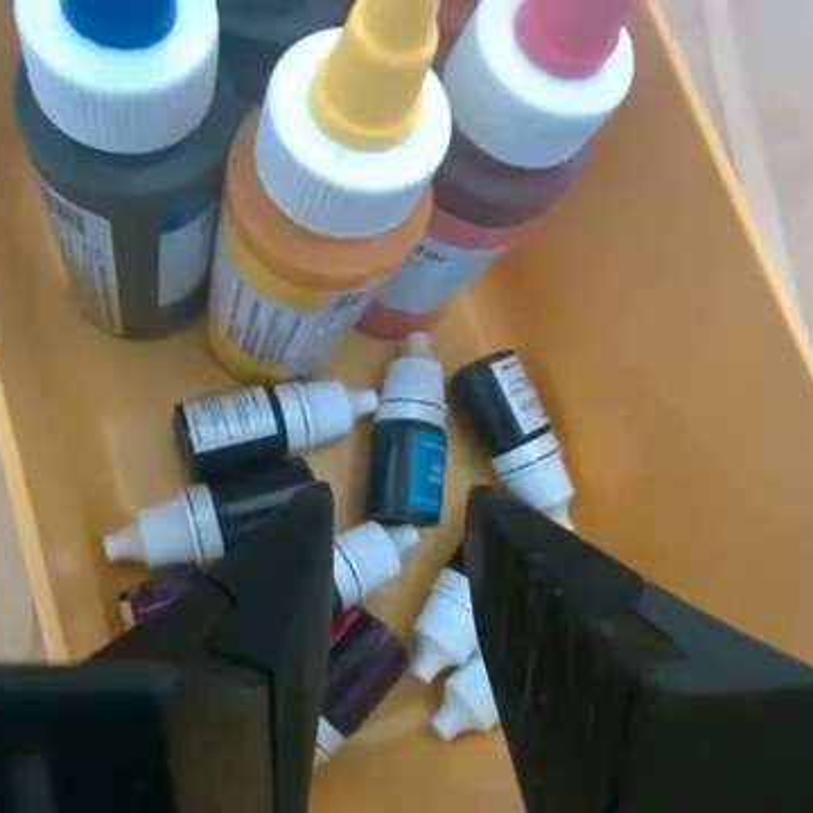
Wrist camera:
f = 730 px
> The orange tray at column 782, row 387 on the left side of the tool? Write 1 for yes and 0 for no.
0
> how far is the orange tray at column 782, row 387 in front of gripper along the direction its pointing
Roughly 3.3 centimeters
> Tell me whether the orange tray at column 782, row 387 is above or below the gripper axis in the wrist view, and how far.
1.2 centimeters up
